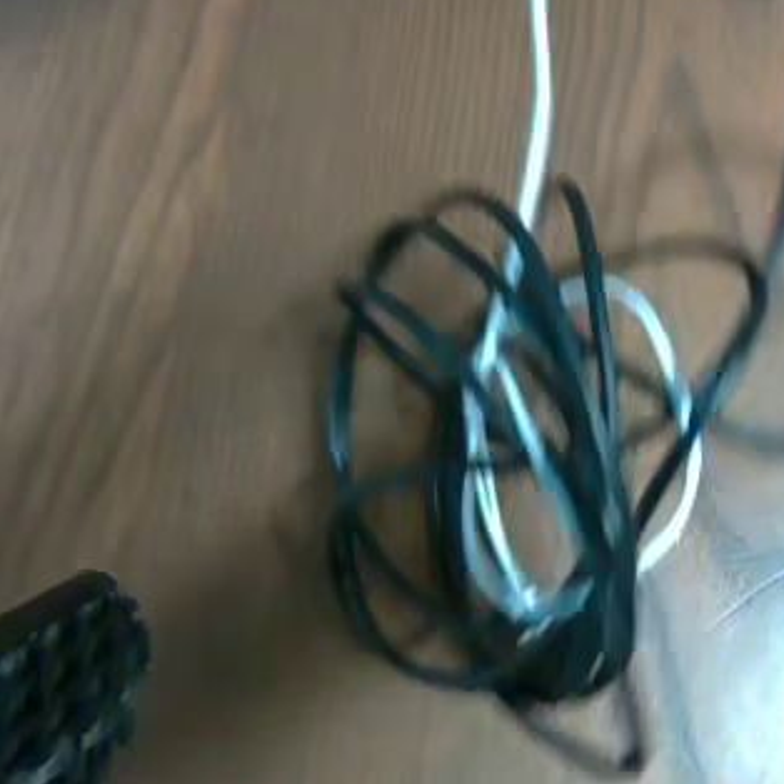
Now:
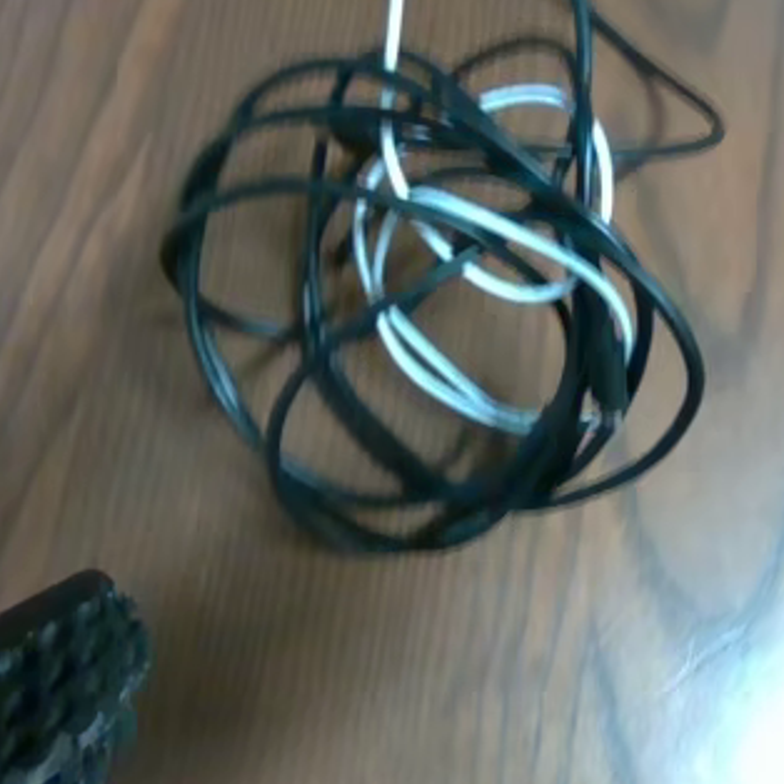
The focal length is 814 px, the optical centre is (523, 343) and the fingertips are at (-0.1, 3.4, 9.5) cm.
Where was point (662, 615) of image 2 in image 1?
[714, 549]
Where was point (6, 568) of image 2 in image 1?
[112, 493]
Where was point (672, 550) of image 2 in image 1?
[724, 489]
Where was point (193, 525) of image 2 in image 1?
[272, 455]
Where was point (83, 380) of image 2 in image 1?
[172, 331]
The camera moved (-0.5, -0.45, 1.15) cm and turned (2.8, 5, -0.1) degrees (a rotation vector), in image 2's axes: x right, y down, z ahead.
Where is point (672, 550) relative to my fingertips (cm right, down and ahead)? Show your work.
Match in image 1: (724, 489)
Lens distortion: small
With the camera's turn undone = (724, 489) rotated by (-2.8, -5, 0.1) degrees = (651, 528)
Parallax in y = 528 - 550 = -22 px
Pixels from centre = 528 - 343 = 185 px
Depth = (focal length * move down - pixels from centre * move ahead) / parallax = (814 * (-0.45) - 185 * 1.15) / (-22) = (-366.3 - 212.75) / (-22) = -579.05 / (-22) = 26.3 cm
Right of the camera = (x - centre x) * depth / focal length = (672 - 523) * 26.3 / 814 = 4.8 cm
Down from the camera = (y - centre y) * depth / focal length = (550 - 343) * 26.3 / 814 = 6.7 cm
From the fingertips = (right, down, depth) - fingertips = (4.8, 6.7, 26.3) - (-0.1, 3.4, 9.5) = (4.9, 3.3, 16.8) cm
Between the fingers? no
